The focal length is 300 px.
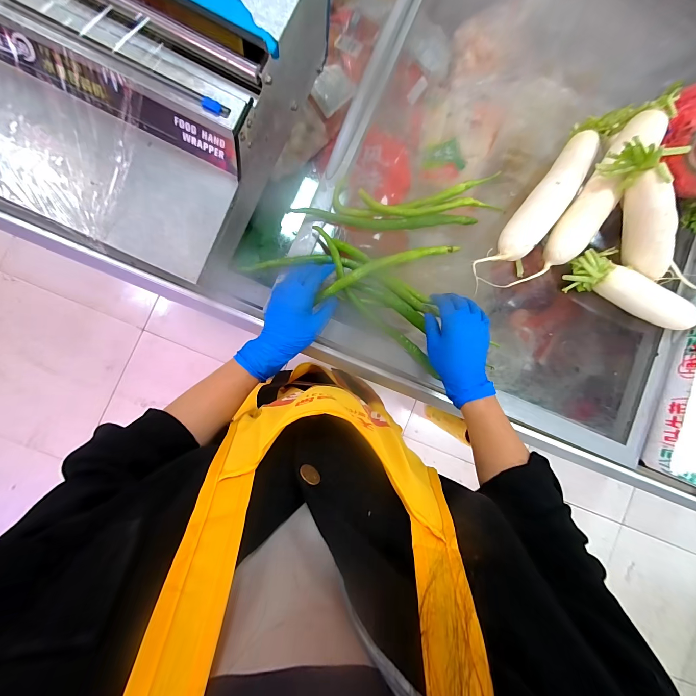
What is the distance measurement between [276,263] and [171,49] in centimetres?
25.0

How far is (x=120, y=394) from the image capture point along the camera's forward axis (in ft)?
4.006

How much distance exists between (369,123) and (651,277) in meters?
0.534

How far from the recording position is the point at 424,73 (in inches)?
23.49

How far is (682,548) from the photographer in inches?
61.60

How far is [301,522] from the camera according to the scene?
206 mm

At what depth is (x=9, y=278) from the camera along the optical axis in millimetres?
1201

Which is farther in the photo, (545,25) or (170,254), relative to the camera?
(545,25)

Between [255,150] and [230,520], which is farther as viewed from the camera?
[255,150]

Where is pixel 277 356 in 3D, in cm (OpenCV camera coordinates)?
(-8.9, 1.1, 38.5)

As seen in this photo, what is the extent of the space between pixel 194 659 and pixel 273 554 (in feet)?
0.197

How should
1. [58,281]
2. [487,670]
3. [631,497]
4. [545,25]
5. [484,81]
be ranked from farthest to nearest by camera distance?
[631,497] > [58,281] > [545,25] > [484,81] > [487,670]

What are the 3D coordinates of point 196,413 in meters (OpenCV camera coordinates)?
(-0.167, 0.072, 0.333)

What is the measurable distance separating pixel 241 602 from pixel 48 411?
1479 mm

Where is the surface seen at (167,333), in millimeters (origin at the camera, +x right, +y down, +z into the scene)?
(-756, -59, 1263)

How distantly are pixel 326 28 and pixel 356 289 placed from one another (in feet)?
1.287

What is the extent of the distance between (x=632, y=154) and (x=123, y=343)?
155.4cm

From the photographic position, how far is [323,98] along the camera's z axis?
1.845ft

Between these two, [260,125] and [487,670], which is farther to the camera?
[260,125]

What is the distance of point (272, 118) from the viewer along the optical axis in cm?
40.6

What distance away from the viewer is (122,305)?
123.4 centimetres

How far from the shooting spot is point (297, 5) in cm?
34.6

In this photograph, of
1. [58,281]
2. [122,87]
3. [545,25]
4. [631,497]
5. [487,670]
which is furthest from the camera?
[631,497]
